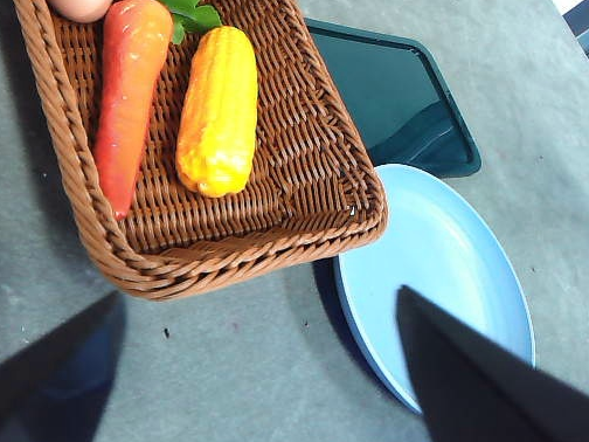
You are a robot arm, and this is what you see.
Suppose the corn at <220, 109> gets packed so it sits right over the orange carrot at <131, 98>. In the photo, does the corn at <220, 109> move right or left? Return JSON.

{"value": "left"}

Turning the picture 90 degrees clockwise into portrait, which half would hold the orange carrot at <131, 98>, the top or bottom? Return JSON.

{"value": "top"}

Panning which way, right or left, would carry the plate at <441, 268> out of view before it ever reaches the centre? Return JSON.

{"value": "left"}

